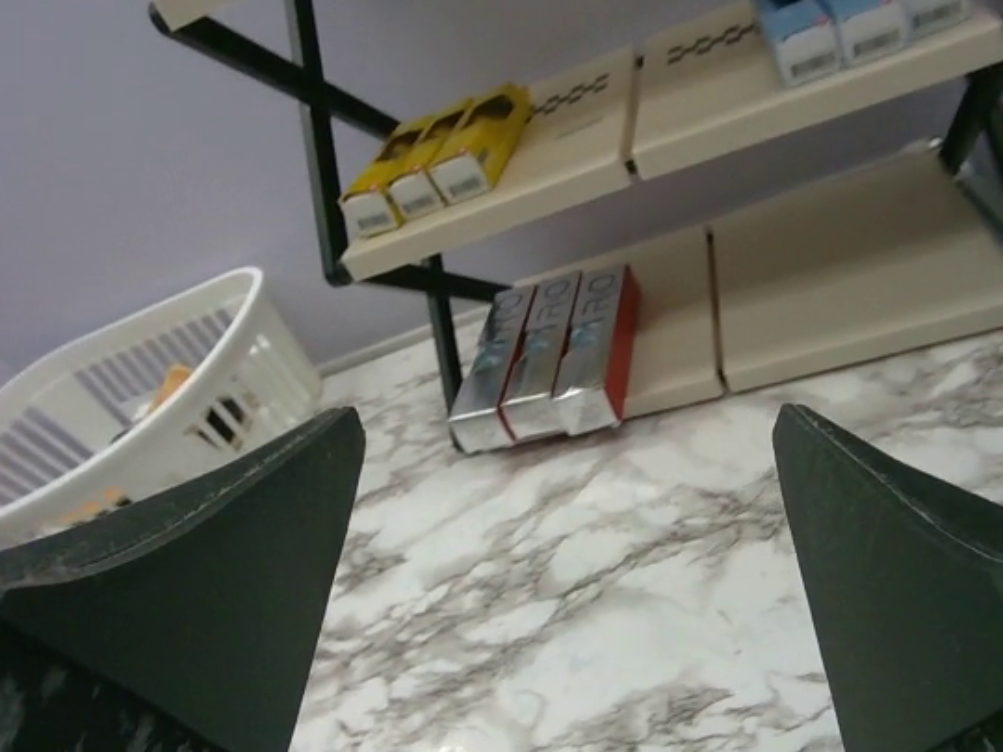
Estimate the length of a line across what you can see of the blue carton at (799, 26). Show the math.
Physical size ≈ 3.7 cm
Endpoints: (767, 40), (827, 15)
Apparent size = √((827 - 767)² + (40 - 15)²) = 65 px
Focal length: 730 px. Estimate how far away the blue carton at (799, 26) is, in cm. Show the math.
Depth = focal length · physical size / apparent size = 730 · 3.7 / 65 = 41.6 cm
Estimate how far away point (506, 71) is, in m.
0.729
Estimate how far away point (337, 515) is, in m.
0.135
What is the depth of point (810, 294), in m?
0.623
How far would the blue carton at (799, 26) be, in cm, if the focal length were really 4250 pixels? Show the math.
Depth = focal length · physical size / apparent size = 4250 · 3.7 / 65 = 241.9 cm
